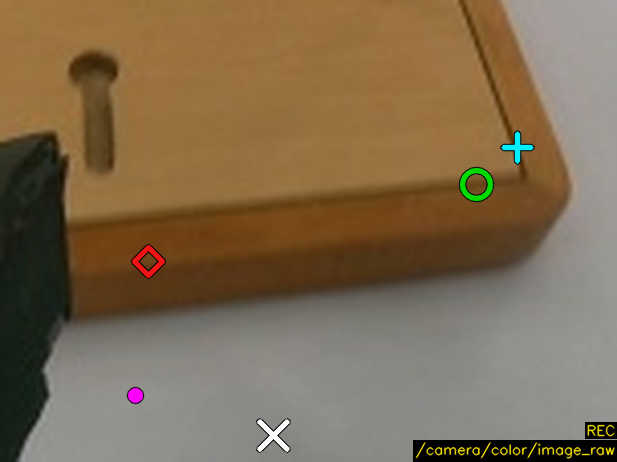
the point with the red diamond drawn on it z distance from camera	15.1cm.
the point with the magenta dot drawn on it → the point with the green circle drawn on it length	7.3cm.
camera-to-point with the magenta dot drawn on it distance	16.3cm.
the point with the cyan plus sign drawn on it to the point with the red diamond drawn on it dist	7.3cm.
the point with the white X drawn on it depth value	16.2cm.
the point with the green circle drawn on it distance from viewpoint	16.4cm.
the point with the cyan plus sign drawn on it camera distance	16.9cm.
